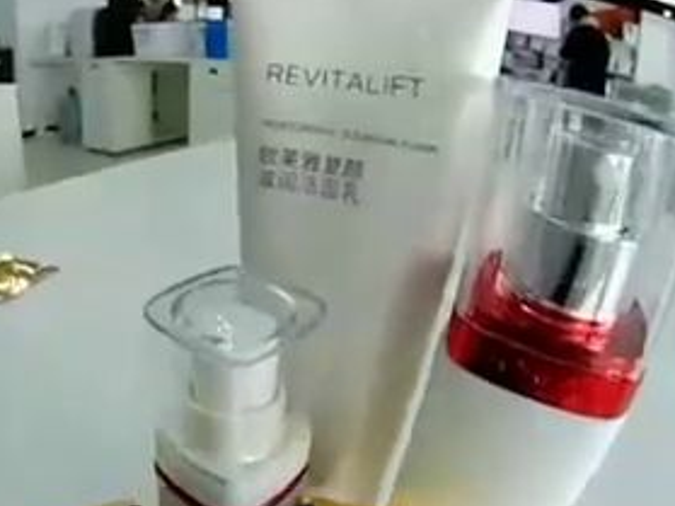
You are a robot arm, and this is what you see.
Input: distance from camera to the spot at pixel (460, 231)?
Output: Its depth is about 3.7 inches.
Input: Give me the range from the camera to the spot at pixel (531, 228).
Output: The spot at pixel (531, 228) sits about 3.2 inches away.
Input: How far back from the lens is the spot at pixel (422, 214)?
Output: That's 3.8 inches.
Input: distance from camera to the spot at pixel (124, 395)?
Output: Its depth is about 9.1 inches.
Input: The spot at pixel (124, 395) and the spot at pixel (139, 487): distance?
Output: It comes to 2.4 inches.
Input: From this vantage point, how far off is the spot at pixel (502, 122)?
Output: Close to 3.3 inches.
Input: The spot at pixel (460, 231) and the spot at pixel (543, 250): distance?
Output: Somewhere around 0.8 inches.
